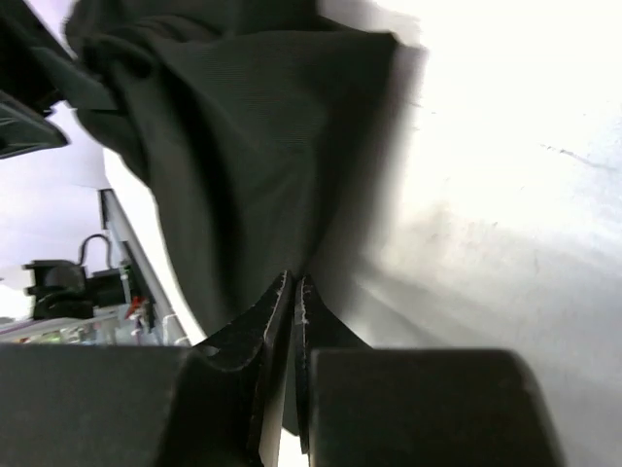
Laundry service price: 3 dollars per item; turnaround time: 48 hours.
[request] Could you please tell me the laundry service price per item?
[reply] 3 dollars
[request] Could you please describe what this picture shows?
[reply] A close-up, tilted view shows a gripper at a dark, rumpled cloth on a pale surface, with another dark gripper-like object at the upper left and blurry equipment in the background.
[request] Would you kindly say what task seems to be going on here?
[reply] It looks like a piece of cloth is being handled, perhaps to fold or straighten it.
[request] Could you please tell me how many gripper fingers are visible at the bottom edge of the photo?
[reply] Two
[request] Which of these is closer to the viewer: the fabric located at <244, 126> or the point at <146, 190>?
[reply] the fabric located at <244, 126>
